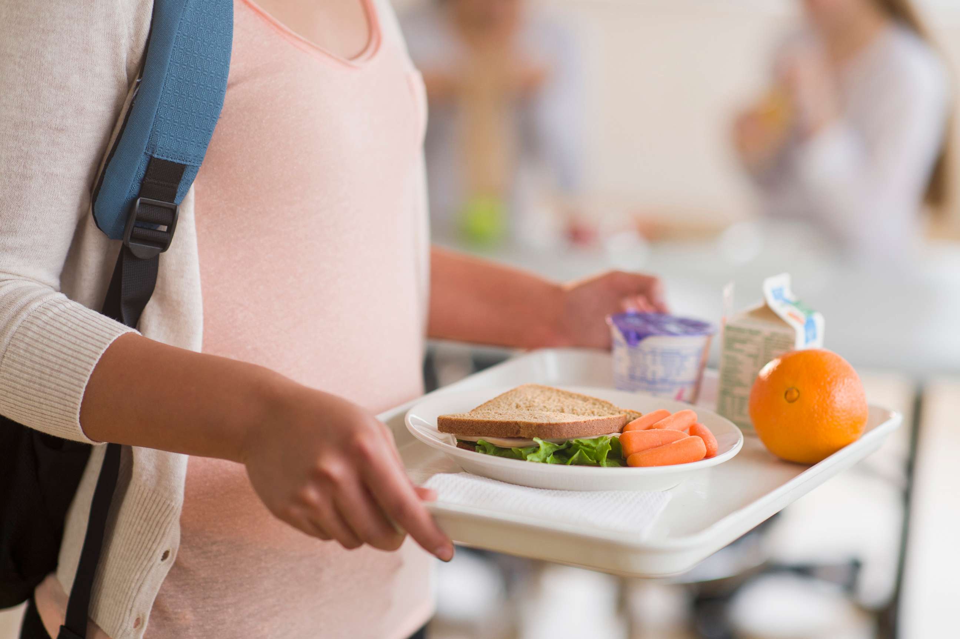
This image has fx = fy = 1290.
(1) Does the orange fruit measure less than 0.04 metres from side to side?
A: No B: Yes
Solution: A: No
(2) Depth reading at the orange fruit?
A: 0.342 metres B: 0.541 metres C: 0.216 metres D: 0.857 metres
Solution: D: 0.857 metres
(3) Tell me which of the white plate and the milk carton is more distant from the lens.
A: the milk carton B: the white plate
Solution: A: the milk carton
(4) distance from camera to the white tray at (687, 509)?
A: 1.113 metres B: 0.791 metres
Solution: B: 0.791 metres
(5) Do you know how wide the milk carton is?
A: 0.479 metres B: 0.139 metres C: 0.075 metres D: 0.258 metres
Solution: C: 0.075 metres
